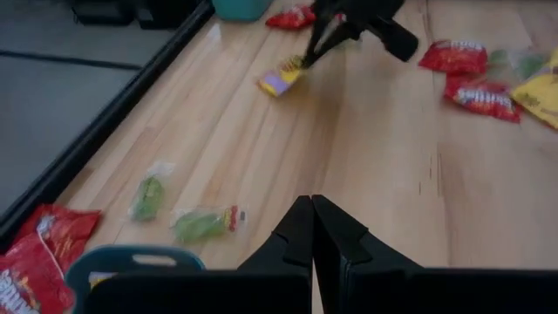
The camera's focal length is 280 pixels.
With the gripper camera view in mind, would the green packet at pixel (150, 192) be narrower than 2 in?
yep

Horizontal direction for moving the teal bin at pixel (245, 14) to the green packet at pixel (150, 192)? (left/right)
left

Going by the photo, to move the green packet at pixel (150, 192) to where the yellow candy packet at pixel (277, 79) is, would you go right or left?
right

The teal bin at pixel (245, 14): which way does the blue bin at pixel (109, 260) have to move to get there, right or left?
right

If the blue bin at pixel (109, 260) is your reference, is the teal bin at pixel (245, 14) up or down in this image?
up

